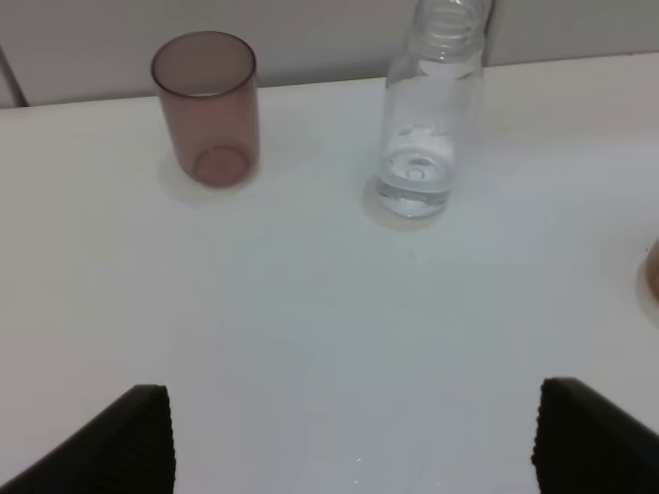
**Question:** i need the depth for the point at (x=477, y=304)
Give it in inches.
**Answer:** 15.6 inches.

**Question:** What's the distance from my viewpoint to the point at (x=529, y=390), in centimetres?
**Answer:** 36.2 centimetres.

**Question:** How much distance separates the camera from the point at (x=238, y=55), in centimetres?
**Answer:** 43.9 centimetres.

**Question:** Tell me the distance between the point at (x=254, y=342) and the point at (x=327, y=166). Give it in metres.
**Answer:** 0.157 metres.

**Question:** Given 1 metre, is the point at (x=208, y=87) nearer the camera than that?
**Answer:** Yes.

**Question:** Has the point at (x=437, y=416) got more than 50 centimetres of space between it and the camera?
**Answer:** No.

